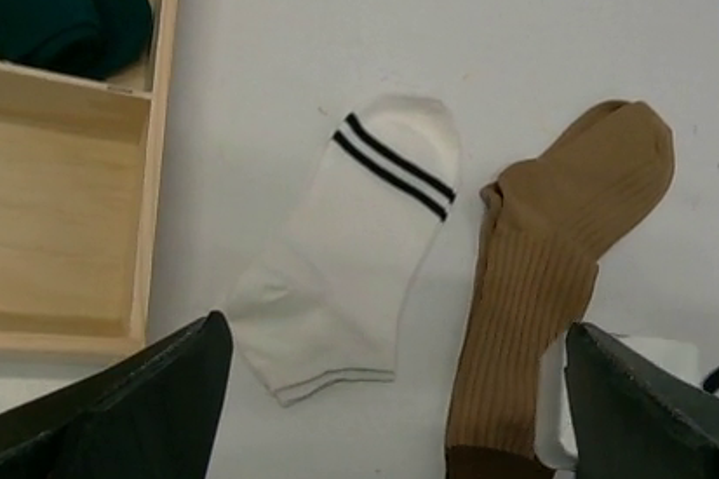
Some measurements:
Q: If the robot finishes with the short white sock at 356,241 and moves on to the long tan-brown sock at 556,284, is its sideways motion in the image to the right or left?
A: Right.
Q: Measuring how far the long tan-brown sock at 556,284 is from the short white sock at 356,241, with the tape's end hooked on the short white sock at 356,241, which way does the tape run across the photo: left or right?
A: Right.
